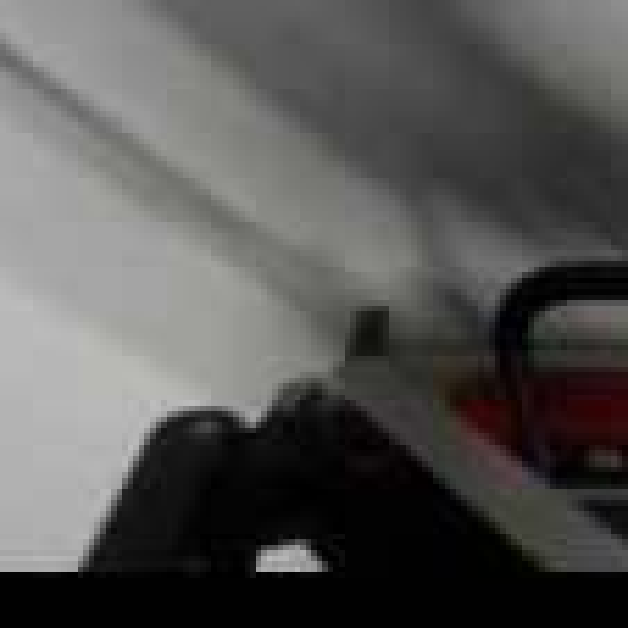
The direct distance between the surface at (569, 269) and the surface at (275, 275) works out to 3 inches.
The surface at (275, 275) lies at roughly 8 inches from the camera.
In this image, the depth of the surface at (386, 236) is roughly 7 inches.
